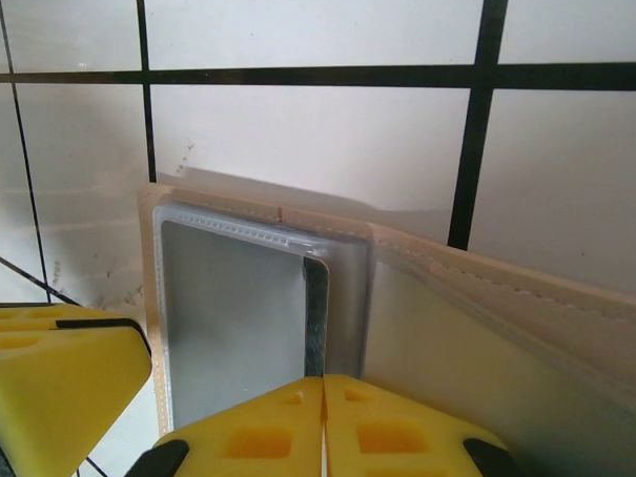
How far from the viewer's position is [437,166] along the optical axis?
3.12 inches

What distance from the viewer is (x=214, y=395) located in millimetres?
134

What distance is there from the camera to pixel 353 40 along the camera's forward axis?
8.4cm

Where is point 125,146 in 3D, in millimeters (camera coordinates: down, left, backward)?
(-31, 65, -139)

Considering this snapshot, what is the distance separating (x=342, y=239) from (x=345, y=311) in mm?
17

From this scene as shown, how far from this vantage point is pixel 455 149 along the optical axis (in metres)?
0.077

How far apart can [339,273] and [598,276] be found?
49 millimetres

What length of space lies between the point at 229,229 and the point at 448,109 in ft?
0.207

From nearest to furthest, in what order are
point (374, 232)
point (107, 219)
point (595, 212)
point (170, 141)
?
1. point (595, 212)
2. point (374, 232)
3. point (170, 141)
4. point (107, 219)

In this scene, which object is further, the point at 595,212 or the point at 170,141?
the point at 170,141

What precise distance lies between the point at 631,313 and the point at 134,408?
0.610ft

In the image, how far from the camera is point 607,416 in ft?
0.231

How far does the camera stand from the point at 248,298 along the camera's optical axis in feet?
0.372

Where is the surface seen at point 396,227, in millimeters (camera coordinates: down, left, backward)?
(-2, -16, -87)

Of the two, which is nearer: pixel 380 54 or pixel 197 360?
pixel 380 54

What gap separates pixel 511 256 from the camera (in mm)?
75

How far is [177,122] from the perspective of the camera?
0.398ft

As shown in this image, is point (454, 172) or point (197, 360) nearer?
point (454, 172)

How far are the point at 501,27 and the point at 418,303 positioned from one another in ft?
0.173

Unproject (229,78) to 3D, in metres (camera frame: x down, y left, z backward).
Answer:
(-0.041, 0.022, -0.105)

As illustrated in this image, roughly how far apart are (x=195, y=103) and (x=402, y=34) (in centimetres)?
6.2

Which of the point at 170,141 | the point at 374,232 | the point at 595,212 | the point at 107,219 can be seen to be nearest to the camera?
the point at 595,212

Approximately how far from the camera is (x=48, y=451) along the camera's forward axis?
0.297ft
